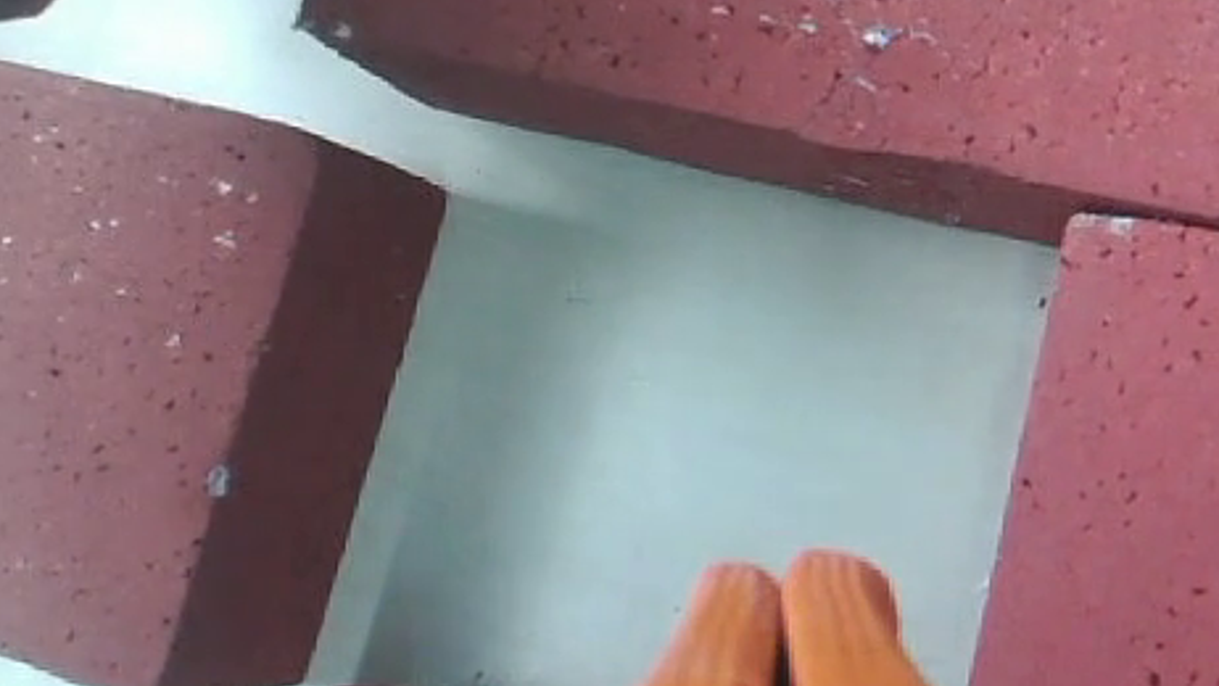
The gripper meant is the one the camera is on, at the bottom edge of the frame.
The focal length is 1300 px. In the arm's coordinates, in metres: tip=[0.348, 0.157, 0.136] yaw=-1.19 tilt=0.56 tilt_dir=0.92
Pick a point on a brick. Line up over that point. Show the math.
Brick: pixel (191, 280)
Going straight down, the gripper lands at: (968, 576)
Offset right in the picture ≈ -0.163 m
Offset up in the picture ≈ 0.053 m
Picture right, in the arm's axes = (cos(yaw), sin(yaw)) = (cos(-1.19), sin(-1.19)) = (0.372, -0.928)
Picture up, in the arm's axes = (-sin(yaw), cos(yaw)) = (0.928, 0.372)
Move = offset right × picture right + offset up × picture up = -0.163 × (0.372, -0.928) + 0.053 × (0.928, 0.372) = (-0.011, 0.171) m
Target = tip + move = (0.348, 0.157) + (-0.011, 0.171) = (0.337, 0.328) m
Length of the move = √((-0.011)² + 0.171²) = 0.171 m
Lined up before moving (within 0.02 m)? 0.171 ≥ 0.02, so no
